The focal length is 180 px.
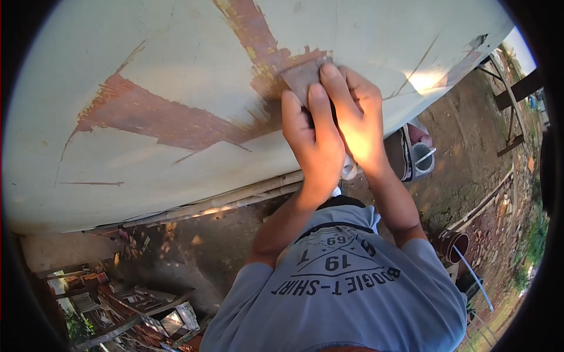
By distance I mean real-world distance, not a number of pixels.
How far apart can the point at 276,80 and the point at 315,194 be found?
14.5 cm

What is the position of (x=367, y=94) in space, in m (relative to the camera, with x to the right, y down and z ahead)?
(0.092, -0.082, 0.164)

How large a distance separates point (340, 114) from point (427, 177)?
1966 mm

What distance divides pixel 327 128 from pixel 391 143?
0.821 meters

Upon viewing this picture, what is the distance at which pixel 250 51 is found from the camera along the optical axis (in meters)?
0.129

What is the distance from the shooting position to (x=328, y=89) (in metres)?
0.170

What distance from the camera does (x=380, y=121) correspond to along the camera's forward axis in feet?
0.588

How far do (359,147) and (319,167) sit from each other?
53 millimetres

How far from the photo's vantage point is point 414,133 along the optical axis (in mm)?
994

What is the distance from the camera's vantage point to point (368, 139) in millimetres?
183

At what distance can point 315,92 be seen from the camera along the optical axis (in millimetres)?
173

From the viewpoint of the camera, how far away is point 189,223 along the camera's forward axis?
1.910m

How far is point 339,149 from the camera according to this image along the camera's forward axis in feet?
0.614

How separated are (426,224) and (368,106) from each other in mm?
1955

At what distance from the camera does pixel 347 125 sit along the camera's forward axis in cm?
17.8

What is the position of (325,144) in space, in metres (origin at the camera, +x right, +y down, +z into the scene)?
(0.047, -0.028, 0.184)

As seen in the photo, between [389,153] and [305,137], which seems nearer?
[305,137]

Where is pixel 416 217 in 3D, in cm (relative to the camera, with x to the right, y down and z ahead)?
(27.1, 9.2, 27.8)

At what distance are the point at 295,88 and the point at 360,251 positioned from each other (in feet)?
1.053
